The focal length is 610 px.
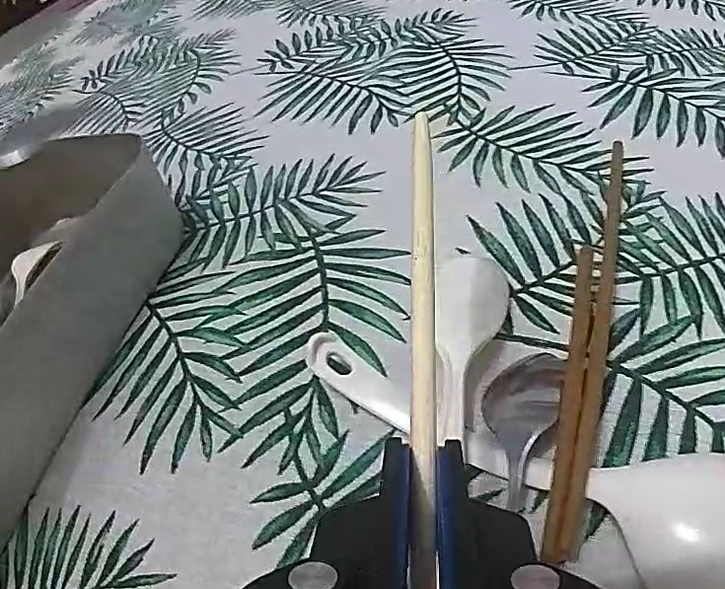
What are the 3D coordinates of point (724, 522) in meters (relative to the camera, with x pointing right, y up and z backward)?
(0.093, -0.059, -0.130)

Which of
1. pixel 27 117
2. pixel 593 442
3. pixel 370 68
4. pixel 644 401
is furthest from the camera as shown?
pixel 27 117

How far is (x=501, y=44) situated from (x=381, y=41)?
3.57 inches

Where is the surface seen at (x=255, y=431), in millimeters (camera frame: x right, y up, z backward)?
(-38, -48, -208)

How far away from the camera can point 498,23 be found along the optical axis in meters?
0.411

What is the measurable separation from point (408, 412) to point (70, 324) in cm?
13.9

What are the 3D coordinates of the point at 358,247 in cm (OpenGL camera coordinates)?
(-0.2, 2.0, -26.4)

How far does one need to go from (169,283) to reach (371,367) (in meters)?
0.118

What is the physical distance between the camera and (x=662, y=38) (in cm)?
35.8

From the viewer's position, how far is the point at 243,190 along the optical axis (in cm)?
31.6

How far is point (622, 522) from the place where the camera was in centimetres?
14.1

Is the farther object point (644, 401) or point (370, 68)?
point (370, 68)

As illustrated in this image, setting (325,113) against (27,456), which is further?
(325,113)

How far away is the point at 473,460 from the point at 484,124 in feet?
0.644

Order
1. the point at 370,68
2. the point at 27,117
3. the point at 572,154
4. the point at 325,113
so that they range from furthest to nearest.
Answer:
the point at 27,117 → the point at 370,68 → the point at 325,113 → the point at 572,154

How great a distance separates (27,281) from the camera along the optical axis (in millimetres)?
264

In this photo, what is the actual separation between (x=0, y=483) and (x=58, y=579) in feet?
0.138

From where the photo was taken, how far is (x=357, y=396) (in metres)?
0.206

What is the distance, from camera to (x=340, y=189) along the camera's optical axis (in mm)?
296

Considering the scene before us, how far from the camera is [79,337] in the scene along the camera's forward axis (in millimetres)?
231

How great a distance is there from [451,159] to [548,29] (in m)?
0.179

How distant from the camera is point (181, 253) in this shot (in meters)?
0.290

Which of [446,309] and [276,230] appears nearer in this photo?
[446,309]
